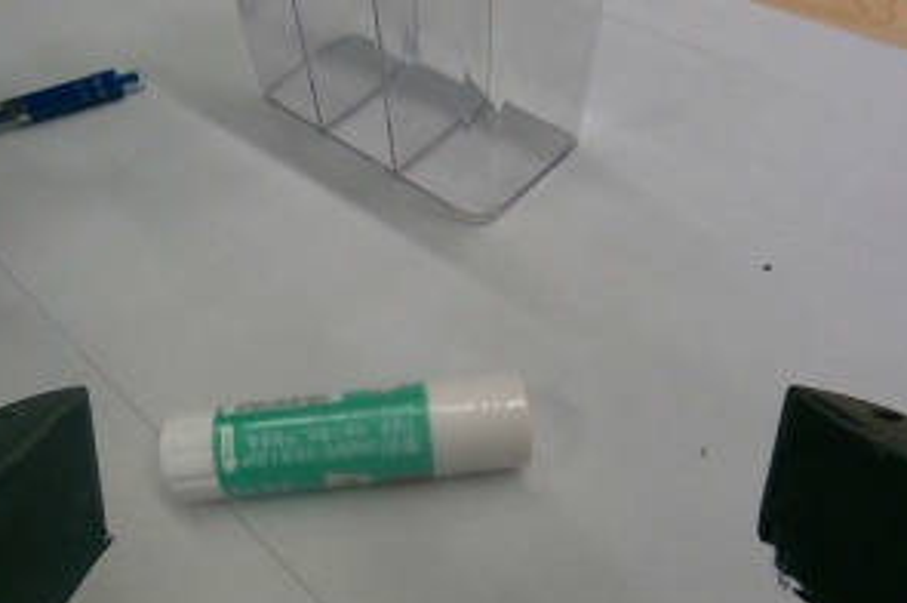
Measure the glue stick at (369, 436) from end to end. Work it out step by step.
Actual size ≈ 9.6 cm
Edges: (161, 460), (530, 418)
Size in pixels = √((530 - 161)² + (460 - 418)²) = 371 px
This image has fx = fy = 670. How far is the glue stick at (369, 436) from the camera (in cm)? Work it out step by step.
Depth = focal length · actual size / size in pixels = 670 · 9.6 / 371 = 17.3 cm
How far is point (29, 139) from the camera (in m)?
0.29
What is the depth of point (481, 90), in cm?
19.6
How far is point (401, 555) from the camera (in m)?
0.18
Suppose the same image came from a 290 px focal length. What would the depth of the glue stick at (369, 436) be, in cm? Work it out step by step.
Depth = focal length · actual size / size in pixels = 290 · 9.6 / 371 = 7.5 cm
